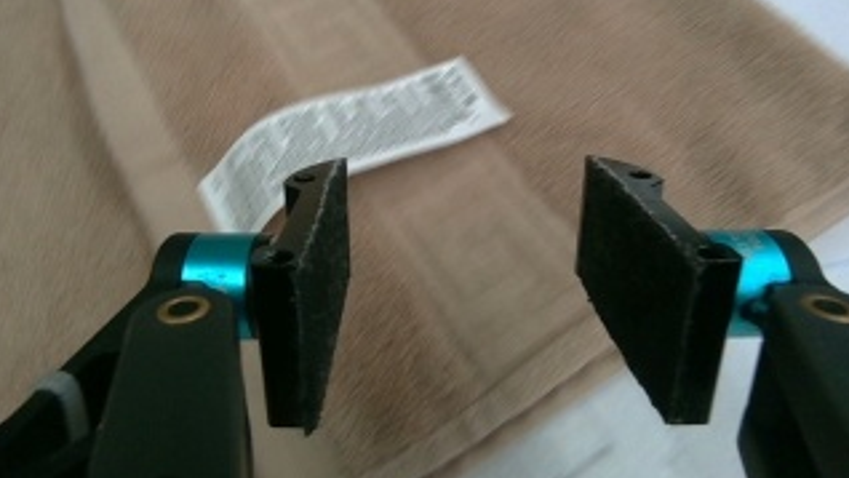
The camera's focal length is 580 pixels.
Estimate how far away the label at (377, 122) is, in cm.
18.2
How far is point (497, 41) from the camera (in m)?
0.200
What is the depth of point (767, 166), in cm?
17.1
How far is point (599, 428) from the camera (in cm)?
13.8
